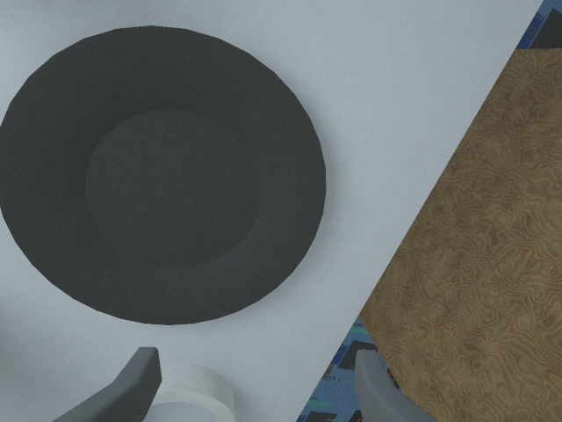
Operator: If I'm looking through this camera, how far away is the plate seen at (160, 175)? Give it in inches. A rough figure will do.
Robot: about 8 inches
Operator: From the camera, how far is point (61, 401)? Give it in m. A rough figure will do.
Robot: about 0.25 metres
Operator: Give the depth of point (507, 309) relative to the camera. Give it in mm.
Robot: about 517 millimetres
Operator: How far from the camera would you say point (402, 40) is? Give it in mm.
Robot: about 192 millimetres
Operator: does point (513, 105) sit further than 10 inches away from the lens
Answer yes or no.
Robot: yes
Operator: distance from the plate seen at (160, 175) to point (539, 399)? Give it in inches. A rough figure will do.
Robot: about 22 inches
